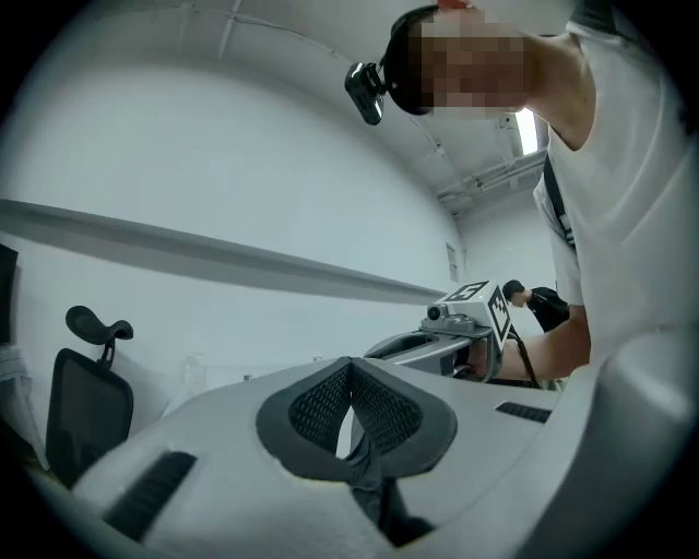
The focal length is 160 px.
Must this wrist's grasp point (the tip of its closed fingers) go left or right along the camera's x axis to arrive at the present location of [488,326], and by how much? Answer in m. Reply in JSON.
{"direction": "right", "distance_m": 0.141}

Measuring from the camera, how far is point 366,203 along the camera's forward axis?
1.187 m

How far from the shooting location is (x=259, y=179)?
709 mm

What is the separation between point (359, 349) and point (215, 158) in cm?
142.4

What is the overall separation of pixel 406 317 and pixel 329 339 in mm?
845

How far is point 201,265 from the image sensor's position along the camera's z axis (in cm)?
62.8

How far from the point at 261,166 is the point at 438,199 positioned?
2.573 meters

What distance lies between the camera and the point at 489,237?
2.258 m

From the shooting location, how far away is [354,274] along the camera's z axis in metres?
1.094

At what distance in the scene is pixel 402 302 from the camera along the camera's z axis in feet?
4.907

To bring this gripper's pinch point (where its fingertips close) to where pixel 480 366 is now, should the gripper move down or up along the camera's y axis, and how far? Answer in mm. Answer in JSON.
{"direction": "down", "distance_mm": 44}

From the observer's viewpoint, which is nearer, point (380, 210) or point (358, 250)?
point (358, 250)

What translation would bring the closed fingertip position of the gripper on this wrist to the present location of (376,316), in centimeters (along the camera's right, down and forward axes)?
(19.3, 24.8, 115.0)

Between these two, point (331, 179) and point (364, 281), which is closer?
point (331, 179)

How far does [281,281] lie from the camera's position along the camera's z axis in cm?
86.6

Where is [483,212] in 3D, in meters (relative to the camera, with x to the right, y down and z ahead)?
(2.343, -1.152, 2.350)

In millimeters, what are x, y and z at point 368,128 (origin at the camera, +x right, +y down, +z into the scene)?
(200, -1641, 1447)

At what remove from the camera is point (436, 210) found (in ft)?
7.053

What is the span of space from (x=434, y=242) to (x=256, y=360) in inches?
80.36

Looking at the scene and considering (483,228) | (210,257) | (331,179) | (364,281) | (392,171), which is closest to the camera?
(210,257)

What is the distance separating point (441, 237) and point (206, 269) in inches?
96.06

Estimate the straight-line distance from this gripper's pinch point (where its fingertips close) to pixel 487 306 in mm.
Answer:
146

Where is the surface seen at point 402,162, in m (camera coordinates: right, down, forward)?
(0.658, -1.461, 1.795)

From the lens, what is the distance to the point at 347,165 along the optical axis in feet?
3.740

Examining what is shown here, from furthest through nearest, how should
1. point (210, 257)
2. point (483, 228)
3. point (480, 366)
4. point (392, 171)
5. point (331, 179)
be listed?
point (483, 228) > point (392, 171) > point (331, 179) > point (210, 257) > point (480, 366)

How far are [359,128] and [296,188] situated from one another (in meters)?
1.240

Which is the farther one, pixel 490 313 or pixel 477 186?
pixel 477 186
